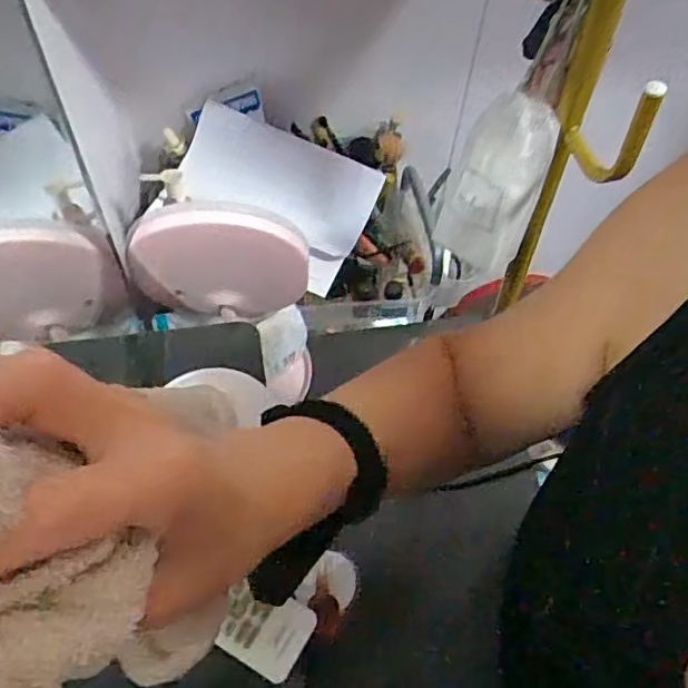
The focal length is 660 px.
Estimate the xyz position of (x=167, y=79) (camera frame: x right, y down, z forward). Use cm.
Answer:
(-17.7, -26.6, 66.1)

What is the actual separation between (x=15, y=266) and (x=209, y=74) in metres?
0.28

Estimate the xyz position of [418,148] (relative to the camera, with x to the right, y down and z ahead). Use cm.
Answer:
(8.6, -22.7, 76.4)

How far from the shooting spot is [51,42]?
22.11 inches

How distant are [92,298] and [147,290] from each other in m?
0.05

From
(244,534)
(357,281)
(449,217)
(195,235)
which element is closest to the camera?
(244,534)

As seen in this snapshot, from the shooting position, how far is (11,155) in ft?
2.34

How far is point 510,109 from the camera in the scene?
0.50 meters

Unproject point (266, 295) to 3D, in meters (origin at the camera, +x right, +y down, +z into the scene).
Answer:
(-0.073, -0.045, 0.618)

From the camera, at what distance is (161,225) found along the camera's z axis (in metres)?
0.51

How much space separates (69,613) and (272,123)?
2.173 ft

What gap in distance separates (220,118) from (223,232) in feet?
0.78

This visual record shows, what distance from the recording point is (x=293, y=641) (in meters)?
0.47

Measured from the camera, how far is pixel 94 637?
17.4 centimetres

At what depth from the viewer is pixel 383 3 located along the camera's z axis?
54.8 centimetres

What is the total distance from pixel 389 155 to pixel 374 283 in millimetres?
148

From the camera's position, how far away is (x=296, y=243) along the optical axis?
54.2 cm

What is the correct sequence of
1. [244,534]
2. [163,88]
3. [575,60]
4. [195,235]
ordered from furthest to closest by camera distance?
1. [163,88]
2. [195,235]
3. [575,60]
4. [244,534]

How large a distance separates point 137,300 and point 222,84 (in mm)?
245

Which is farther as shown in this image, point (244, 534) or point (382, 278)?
point (382, 278)

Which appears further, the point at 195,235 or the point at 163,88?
the point at 163,88

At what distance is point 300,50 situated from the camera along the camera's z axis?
24.42 inches

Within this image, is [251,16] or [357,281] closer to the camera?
[251,16]
